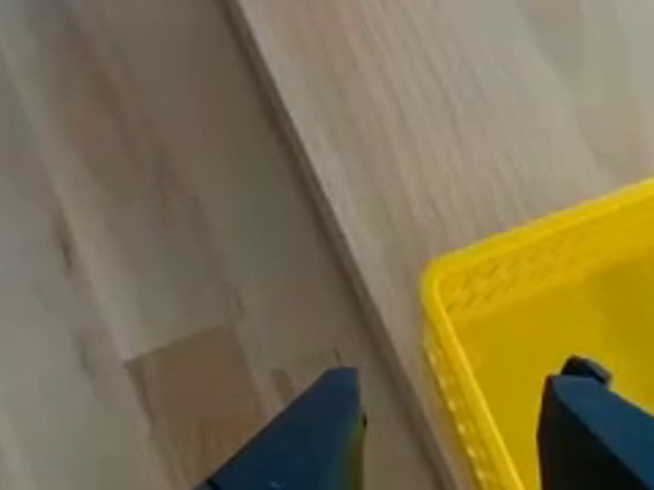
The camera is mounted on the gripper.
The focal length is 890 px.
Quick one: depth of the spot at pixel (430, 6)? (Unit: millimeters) 305 mm.
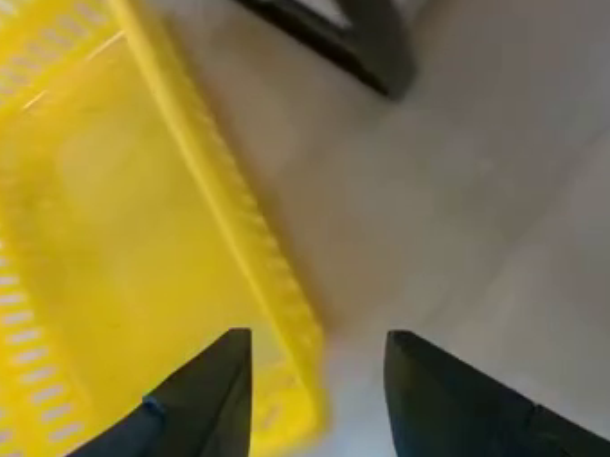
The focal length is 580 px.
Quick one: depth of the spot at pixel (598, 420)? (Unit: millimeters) 156 mm.
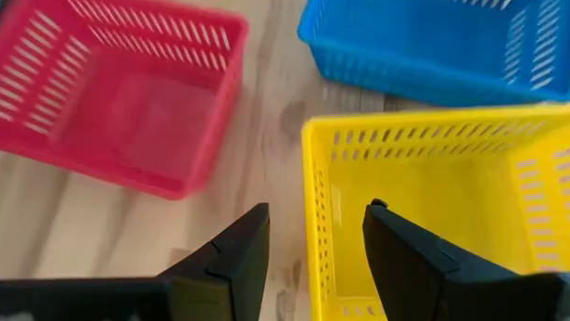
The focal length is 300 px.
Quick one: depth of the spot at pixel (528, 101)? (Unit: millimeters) 162 mm.
